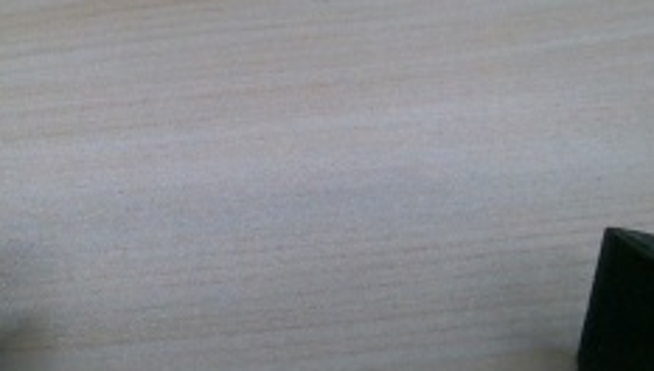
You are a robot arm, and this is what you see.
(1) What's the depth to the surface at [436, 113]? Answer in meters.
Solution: Around 0.133 meters.
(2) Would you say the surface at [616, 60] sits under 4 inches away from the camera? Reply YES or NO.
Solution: NO
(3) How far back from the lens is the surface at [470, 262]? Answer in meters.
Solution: I'd say 0.118 meters.
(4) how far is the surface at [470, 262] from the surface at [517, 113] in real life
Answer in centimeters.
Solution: My estimate is 3.6 centimeters.
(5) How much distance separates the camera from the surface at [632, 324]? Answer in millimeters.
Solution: It's about 85 millimeters away.
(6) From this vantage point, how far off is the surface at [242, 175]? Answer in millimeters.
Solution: 120 millimeters from the camera.
